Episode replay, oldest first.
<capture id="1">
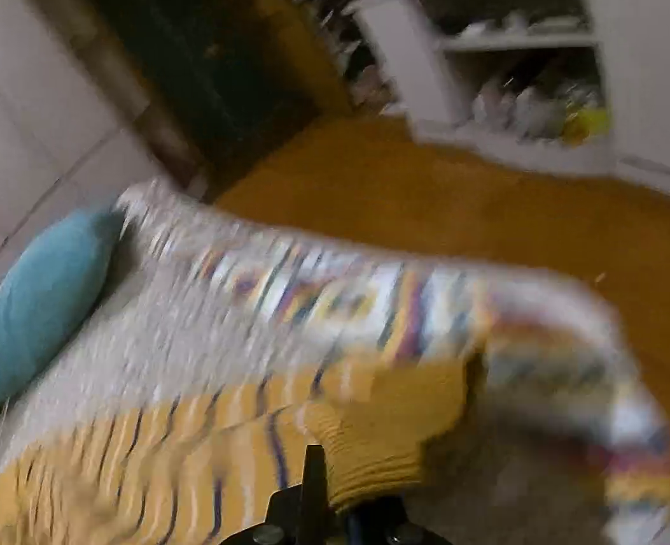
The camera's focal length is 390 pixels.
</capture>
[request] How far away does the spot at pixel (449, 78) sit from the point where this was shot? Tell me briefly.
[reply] About 127 cm from the camera.
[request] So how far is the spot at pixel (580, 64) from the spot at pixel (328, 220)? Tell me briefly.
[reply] The distance is about 110 cm.
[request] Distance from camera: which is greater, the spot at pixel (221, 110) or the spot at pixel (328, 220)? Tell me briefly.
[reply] The spot at pixel (221, 110) is further away.
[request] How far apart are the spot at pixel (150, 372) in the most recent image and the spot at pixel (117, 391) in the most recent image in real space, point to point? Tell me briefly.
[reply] approx 5 cm
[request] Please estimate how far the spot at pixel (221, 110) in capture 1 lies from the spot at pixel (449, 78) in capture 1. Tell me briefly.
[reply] The distance is about 223 cm.
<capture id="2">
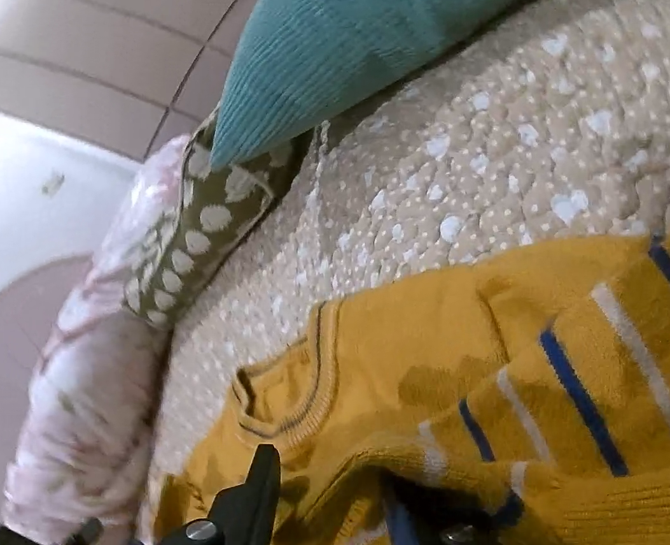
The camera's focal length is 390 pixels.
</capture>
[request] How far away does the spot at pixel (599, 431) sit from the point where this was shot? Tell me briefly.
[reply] The camera is 8 cm from the spot at pixel (599, 431).
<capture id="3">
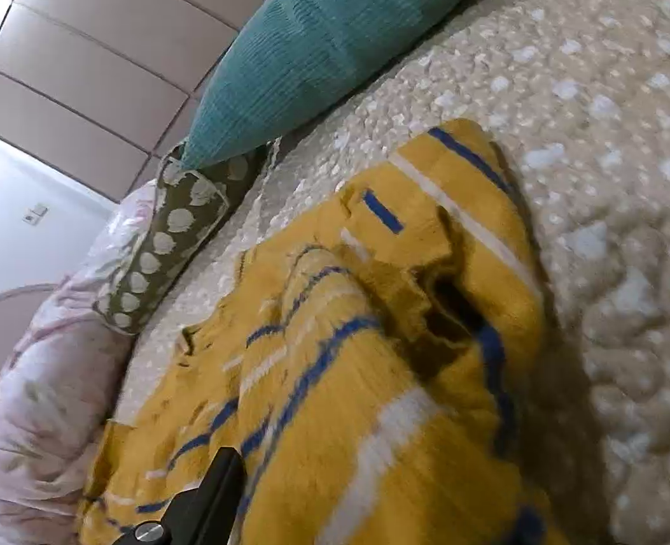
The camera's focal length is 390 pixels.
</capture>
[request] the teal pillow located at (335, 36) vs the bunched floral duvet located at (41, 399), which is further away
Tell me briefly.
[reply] the bunched floral duvet
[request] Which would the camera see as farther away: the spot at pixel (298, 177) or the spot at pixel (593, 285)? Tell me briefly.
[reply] The spot at pixel (298, 177), it's more distant.
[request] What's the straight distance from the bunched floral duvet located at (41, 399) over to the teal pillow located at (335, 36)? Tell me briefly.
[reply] Close to 67 cm.
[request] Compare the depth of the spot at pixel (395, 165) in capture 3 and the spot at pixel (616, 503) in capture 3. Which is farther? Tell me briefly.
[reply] The spot at pixel (395, 165) in capture 3 is further away.
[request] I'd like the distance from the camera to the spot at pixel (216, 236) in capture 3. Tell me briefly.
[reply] That's 51 cm.
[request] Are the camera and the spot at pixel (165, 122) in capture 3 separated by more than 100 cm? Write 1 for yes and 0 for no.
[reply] 1
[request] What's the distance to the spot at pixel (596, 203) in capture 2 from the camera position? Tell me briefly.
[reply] 13 cm or so.
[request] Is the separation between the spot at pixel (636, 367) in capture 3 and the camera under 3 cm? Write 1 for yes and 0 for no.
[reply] 0
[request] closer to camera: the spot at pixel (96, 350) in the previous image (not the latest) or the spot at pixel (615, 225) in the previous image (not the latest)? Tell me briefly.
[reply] Looks like the spot at pixel (615, 225) in the previous image (not the latest).
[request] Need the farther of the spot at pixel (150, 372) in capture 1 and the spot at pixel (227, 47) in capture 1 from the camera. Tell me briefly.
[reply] That's the spot at pixel (227, 47) in capture 1.
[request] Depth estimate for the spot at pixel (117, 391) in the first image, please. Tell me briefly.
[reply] Estimated at 31 cm.
